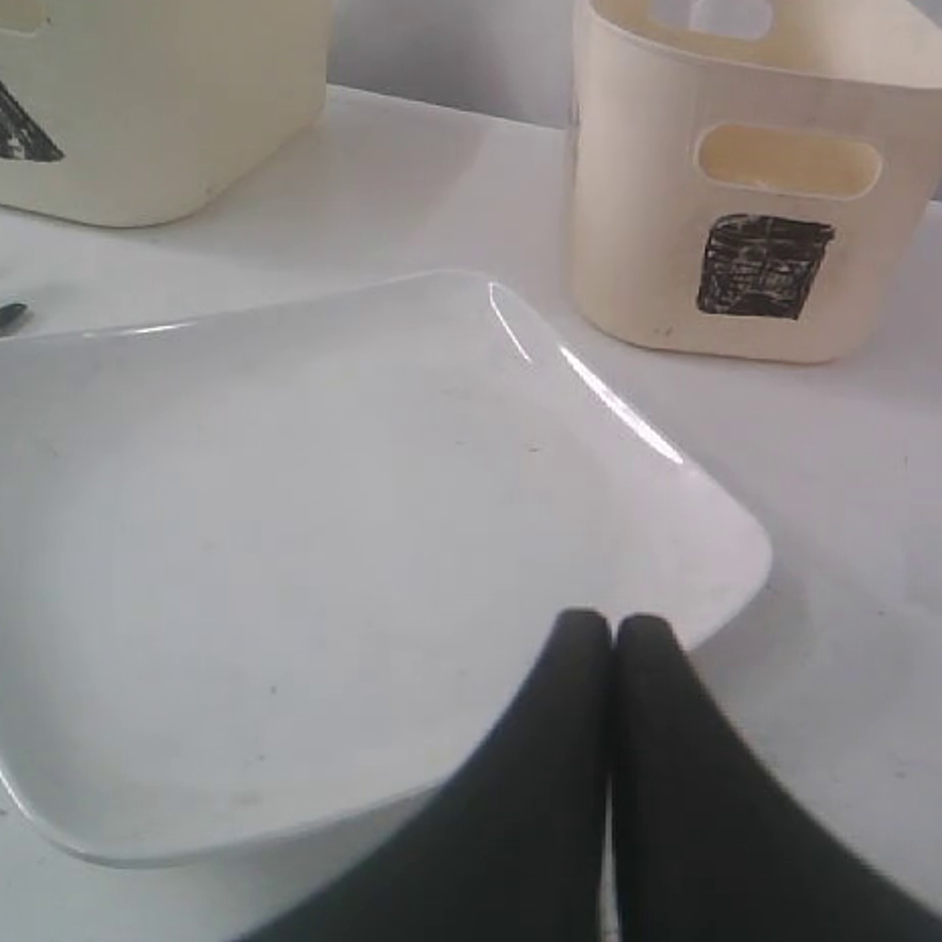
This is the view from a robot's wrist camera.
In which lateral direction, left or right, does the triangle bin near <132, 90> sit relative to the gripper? I'm going with left.
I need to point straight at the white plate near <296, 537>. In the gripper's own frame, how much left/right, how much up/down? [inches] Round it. Move the gripper 4 in left and 4 in down.
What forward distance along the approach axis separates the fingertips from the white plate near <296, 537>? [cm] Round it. About 22 cm along the axis.
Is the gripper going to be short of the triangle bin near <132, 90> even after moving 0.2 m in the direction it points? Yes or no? yes
